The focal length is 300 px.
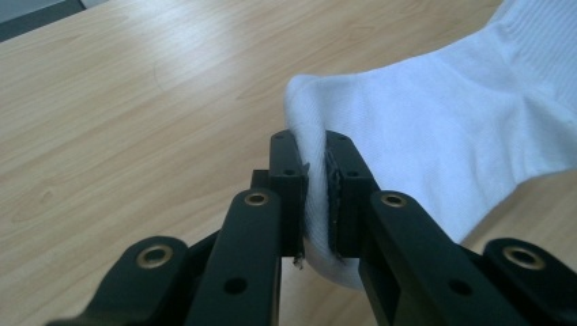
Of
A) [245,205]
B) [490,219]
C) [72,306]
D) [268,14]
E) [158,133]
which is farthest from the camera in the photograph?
[268,14]

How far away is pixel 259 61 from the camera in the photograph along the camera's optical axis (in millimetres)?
270

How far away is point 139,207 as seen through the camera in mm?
203

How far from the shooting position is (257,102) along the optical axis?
246 mm

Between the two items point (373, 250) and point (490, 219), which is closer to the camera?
point (373, 250)

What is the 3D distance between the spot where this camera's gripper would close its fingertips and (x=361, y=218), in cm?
3.3

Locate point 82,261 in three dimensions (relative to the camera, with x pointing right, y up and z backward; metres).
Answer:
(-0.131, -0.062, -0.186)

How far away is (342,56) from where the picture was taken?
0.889 feet

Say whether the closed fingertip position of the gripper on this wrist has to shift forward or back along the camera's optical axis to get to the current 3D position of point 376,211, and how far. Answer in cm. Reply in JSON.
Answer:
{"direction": "back", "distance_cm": 3.9}

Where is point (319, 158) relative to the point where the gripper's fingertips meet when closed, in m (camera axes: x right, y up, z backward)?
(0.001, 0.004, 0.009)

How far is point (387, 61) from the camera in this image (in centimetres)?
26.6

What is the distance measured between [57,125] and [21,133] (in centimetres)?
2.8

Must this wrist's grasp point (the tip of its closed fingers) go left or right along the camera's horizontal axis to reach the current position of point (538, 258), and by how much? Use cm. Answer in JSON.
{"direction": "right", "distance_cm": 3.9}

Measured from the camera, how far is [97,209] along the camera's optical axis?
20.2 centimetres

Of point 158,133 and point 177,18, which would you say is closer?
point 158,133

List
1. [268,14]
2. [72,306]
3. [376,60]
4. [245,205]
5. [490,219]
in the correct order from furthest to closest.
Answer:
[268,14]
[376,60]
[490,219]
[72,306]
[245,205]

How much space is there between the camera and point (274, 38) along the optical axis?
11.22 inches

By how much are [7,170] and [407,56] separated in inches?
13.36

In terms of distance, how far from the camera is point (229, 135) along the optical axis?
231 mm

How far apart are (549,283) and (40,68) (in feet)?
1.214

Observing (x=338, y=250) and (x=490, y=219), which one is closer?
(x=338, y=250)

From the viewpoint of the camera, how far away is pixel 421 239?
0.204 ft

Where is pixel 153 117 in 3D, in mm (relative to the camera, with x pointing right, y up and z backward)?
(-111, 38, -241)

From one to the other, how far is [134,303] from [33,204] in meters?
0.218

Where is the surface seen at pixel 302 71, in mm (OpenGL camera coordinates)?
(13, 82, -263)

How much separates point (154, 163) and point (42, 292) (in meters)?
0.101

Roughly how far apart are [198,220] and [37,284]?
0.101m
